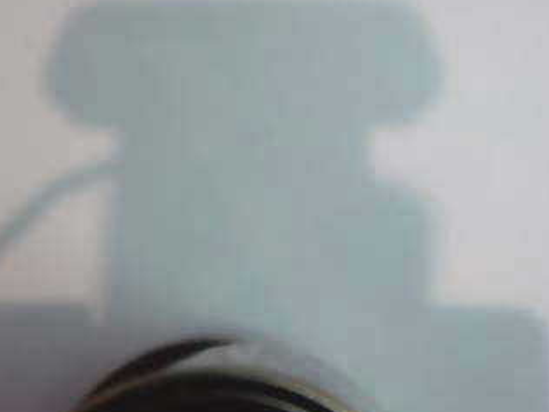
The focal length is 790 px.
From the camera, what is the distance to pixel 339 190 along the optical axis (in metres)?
0.171

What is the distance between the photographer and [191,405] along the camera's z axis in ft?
0.287

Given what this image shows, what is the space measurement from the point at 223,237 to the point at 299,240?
0.055 feet

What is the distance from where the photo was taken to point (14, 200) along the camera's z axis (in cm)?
17.5

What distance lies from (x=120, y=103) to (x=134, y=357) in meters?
0.055

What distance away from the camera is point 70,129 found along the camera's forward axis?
0.578 feet

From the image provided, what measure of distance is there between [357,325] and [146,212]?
0.169ft

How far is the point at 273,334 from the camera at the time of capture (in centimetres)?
16.9

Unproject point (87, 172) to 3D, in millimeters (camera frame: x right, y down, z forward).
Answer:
(-41, -7, 175)

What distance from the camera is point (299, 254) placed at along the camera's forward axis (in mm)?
170

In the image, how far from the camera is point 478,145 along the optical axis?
0.561 ft

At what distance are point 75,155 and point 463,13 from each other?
91mm

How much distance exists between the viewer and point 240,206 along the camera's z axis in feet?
0.565

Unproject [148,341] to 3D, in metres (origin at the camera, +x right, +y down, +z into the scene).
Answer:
(-0.027, 0.029, 0.170)

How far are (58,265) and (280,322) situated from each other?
5.0cm

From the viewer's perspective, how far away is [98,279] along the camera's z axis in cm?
17.2

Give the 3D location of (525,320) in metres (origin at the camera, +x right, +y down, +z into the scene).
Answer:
(0.053, 0.024, 0.166)
